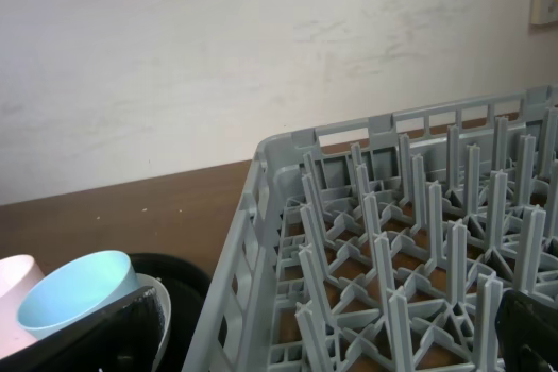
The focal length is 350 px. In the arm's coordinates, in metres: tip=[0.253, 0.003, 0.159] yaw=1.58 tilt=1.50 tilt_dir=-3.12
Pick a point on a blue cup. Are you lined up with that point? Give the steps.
Blue cup: pixel (97, 280)
Going straight down, the gripper lands: below the picture
Error right in the picture ≈ -0.214 m
Error up in the picture ≈ 0.144 m
Picture right, in the arm's axes = (cos(yaw), sin(yaw)) = (cos(1.58), sin(1.58)) = (-0.009, 1.000)
Picture up, in the arm's axes = (-sin(yaw), cos(yaw)) = (-1.000, -0.009)
Move = error right × picture right + error up × picture up = -0.214 × (-0.009, 1.000) + 0.144 × (-1.000, -0.009) = (-0.142, -0.215) m
Target = tip + move = (0.253, 0.003) + (-0.142, -0.215) = (0.111, -0.212) m
Length of the move = √((-0.142)² + (-0.215)²) = 0.258 m
Lined up (within 0.02 m)? 0.258 ≥ 0.02, so no
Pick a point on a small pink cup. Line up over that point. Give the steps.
Small pink cup: pixel (14, 272)
Going straight down, the gripper lands: below the picture
Error right in the picture ≈ -0.295 m
Error up in the picture ≈ 0.157 m
Picture right, in the arm's axes = (cos(yaw), sin(yaw)) = (cos(1.58), sin(1.58)) = (-0.009, 1.000)
Picture up, in the arm's axes = (-sin(yaw), cos(yaw)) = (-1.000, -0.009)
Move = error right × picture right + error up × picture up = -0.295 × (-0.009, 1.000) + 0.157 × (-1.000, -0.009) = (-0.154, -0.296) m
Target = tip + move = (0.253, 0.003) + (-0.154, -0.296) = (0.099, -0.293) m
Length of the move = √((-0.154)² + (-0.296)²) = 0.334 m
Lined up before the move (within 0.02 m)? 0.334 ≥ 0.02, so no
